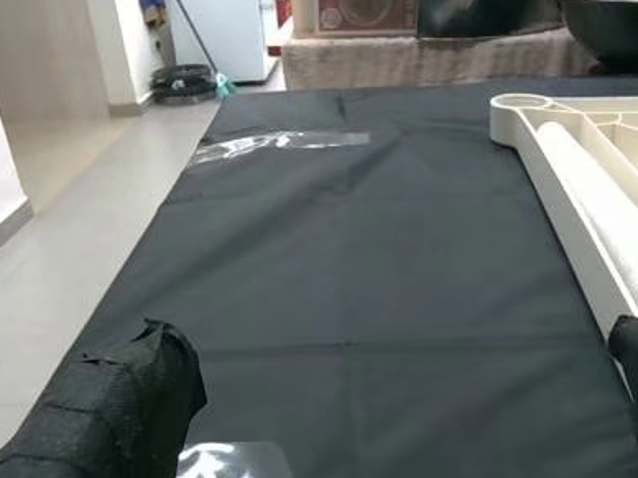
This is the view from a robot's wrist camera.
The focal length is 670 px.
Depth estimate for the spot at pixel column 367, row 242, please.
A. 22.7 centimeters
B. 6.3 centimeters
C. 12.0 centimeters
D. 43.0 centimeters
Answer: D. 43.0 centimeters
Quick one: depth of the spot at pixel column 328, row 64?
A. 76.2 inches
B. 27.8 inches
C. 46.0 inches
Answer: C. 46.0 inches
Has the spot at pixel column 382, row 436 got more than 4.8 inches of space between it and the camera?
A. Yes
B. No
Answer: A. Yes
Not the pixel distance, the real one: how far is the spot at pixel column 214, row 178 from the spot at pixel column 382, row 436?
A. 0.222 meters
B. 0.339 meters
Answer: B. 0.339 meters
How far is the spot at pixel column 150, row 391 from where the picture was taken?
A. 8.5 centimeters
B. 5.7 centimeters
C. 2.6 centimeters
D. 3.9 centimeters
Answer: A. 8.5 centimeters
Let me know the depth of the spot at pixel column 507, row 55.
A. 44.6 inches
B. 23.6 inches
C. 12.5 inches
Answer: A. 44.6 inches
